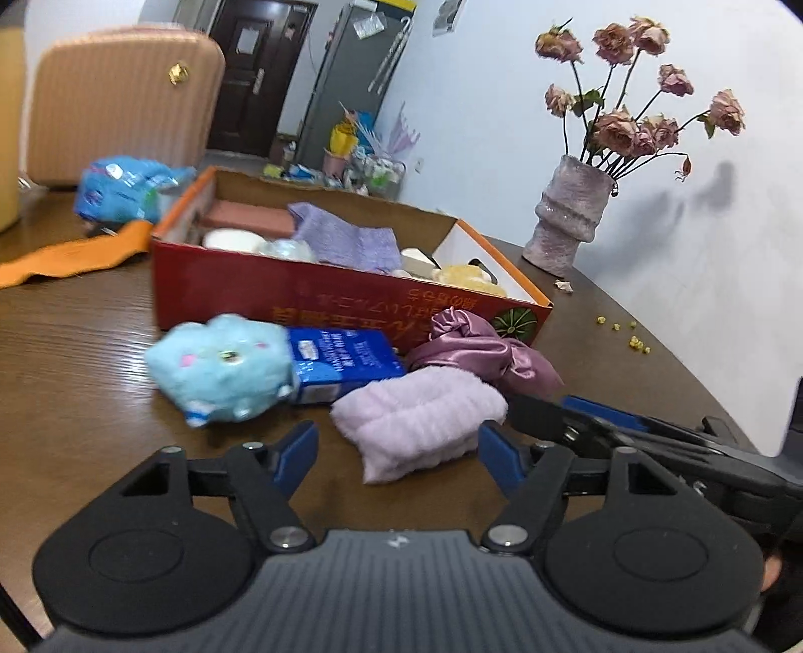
### If a caption for this image read 'the light blue plush toy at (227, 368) is on the right, the pink satin scrunchie is on the left', would the caption contain an error?
yes

### Which direction, left or right, in the image should the pink satin scrunchie be carried to place it onto the light blue plush toy?
left

### Would a person facing the camera need to reach to their right to get the red cardboard box at (199, 284)?
yes

